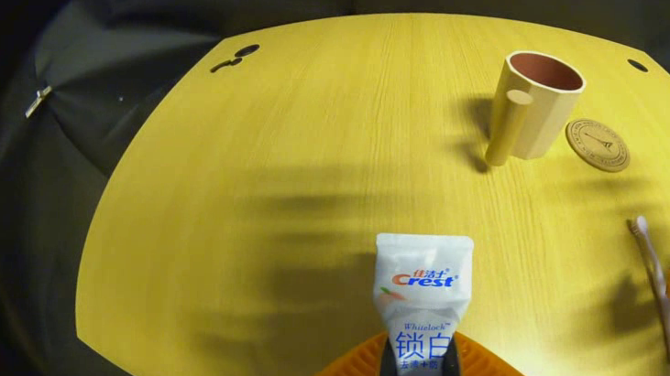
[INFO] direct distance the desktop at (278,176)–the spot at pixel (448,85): 250 mm
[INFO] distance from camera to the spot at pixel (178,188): 346 mm
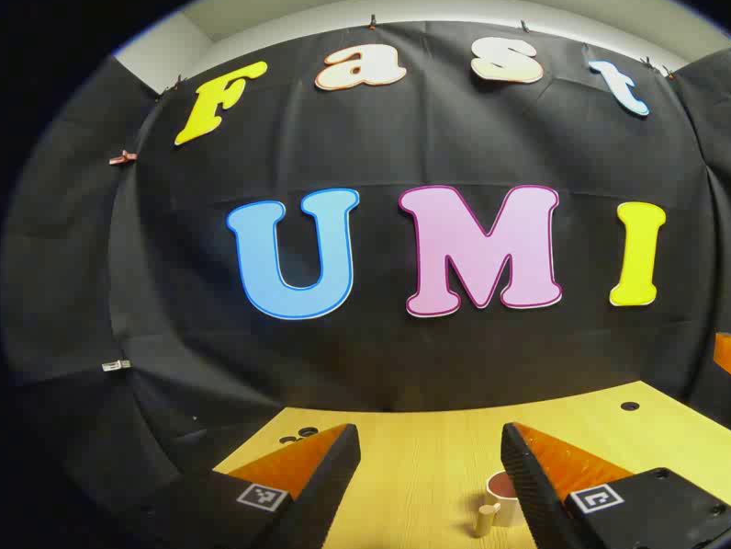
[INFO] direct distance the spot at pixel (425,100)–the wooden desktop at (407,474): 911 mm
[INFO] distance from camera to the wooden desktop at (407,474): 432 mm
